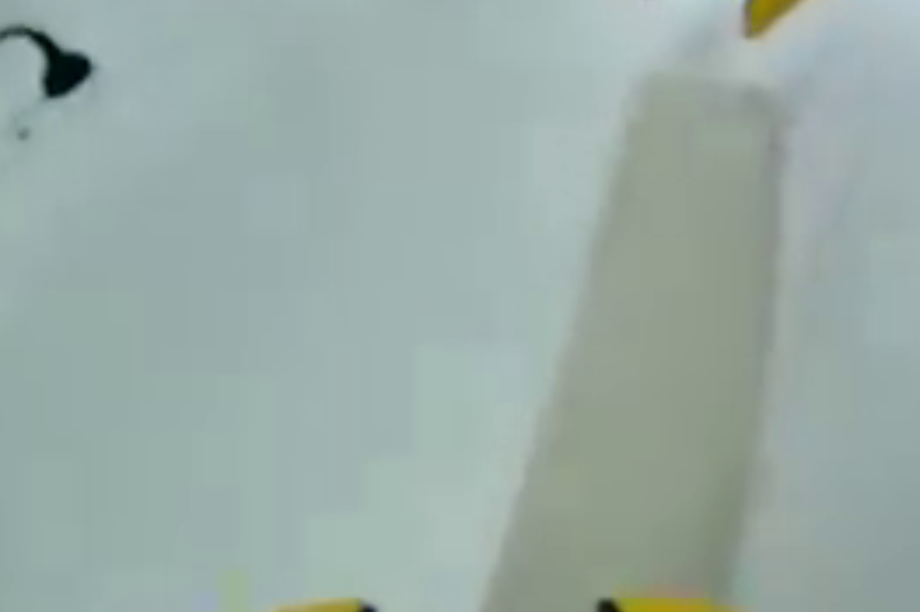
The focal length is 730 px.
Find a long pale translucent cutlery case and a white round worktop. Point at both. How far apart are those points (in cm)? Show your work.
Long pale translucent cutlery case: at (634, 389), depth: about 21.0 cm
White round worktop: at (194, 326), depth: about 25.5 cm
Gap across the image: about 15.2 cm
Depth gap = 25.5 - 21.0 = 4.5 cm
Straight-line distance = sqrt(gap across the image^2 + depth gap^2) = sqrt(15.2^2 + 4.5^2) = 15.9 cm
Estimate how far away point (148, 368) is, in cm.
24.5
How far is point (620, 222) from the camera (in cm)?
25.2
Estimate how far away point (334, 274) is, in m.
0.26
